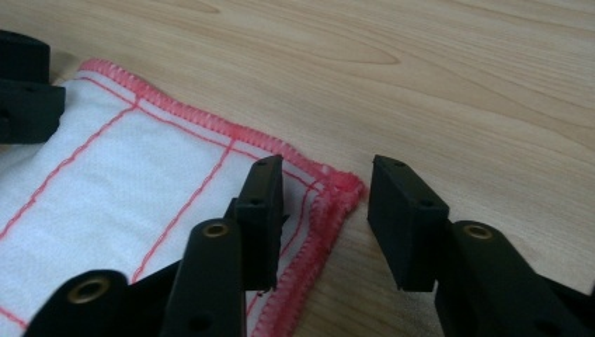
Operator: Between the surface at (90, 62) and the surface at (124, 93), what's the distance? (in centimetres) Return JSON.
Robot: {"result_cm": 2.9}
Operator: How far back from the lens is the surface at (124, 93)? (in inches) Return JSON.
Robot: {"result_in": 5.5}
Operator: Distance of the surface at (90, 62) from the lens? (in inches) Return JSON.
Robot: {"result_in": 5.8}
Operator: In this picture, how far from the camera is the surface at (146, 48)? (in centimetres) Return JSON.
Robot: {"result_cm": 15.9}
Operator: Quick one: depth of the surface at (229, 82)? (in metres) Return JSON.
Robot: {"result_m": 0.145}
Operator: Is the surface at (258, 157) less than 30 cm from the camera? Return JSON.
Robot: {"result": true}
